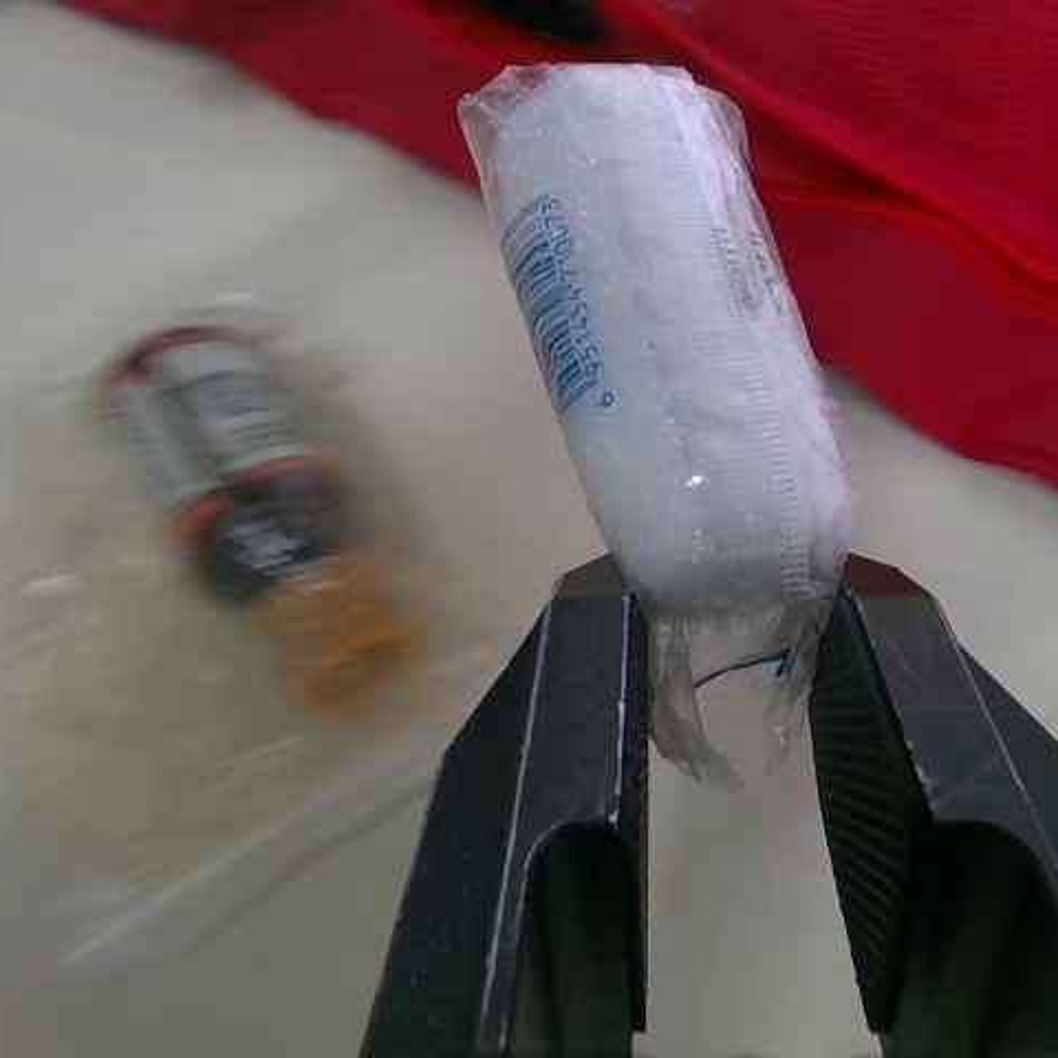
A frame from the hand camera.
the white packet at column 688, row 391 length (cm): 7
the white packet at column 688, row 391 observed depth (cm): 8
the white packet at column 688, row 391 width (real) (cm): 3
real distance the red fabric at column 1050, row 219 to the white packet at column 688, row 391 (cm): 13
